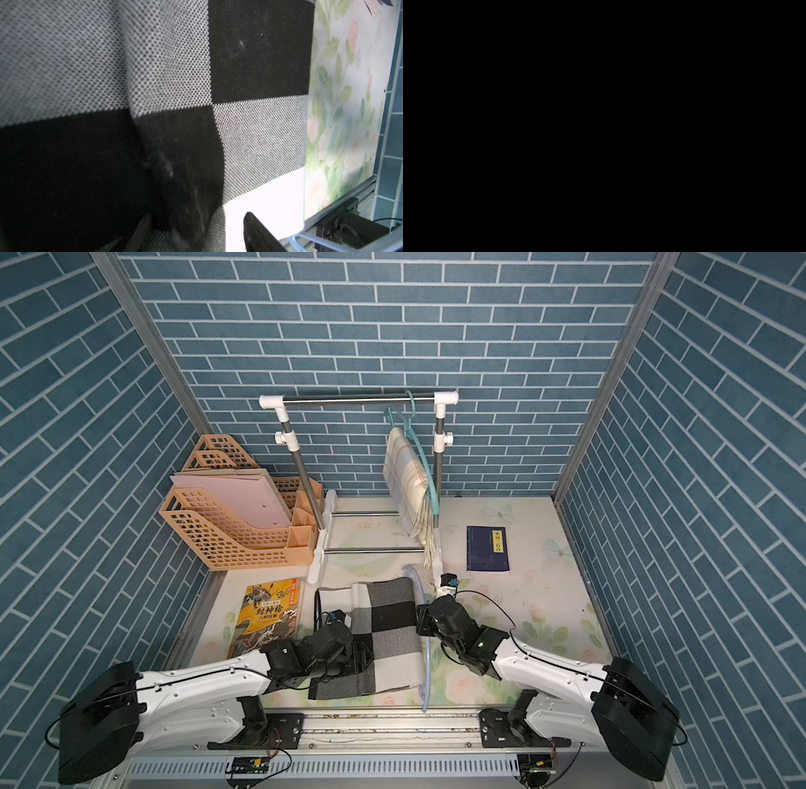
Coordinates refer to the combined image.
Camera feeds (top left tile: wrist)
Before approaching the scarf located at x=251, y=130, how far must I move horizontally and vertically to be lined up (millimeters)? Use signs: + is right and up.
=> [47, 36]
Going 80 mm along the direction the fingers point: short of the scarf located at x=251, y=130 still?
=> no
